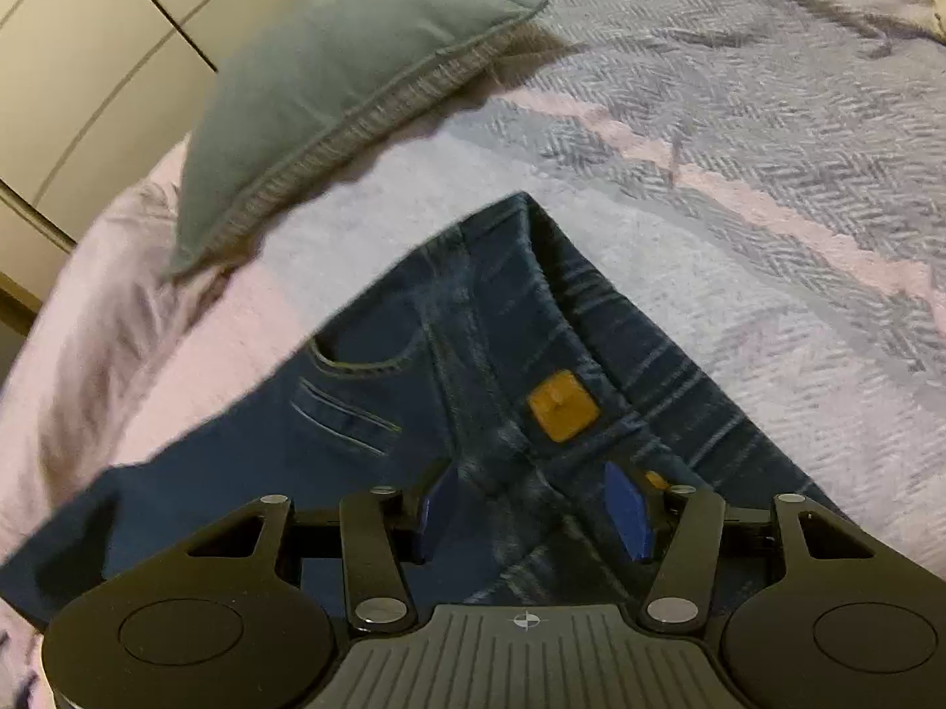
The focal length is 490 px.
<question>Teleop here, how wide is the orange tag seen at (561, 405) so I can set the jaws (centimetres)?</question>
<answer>approx. 2.7 centimetres</answer>
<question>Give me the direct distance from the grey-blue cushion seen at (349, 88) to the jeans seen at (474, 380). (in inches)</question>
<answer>approx. 10.6 inches</answer>
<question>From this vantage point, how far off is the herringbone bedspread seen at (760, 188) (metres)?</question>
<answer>approx. 0.242 metres</answer>
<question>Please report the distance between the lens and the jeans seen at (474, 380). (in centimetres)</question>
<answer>approx. 25.0 centimetres</answer>
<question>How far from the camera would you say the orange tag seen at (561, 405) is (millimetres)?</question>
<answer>approx. 222 millimetres</answer>
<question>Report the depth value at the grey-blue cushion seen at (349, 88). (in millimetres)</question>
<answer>approx. 339 millimetres</answer>
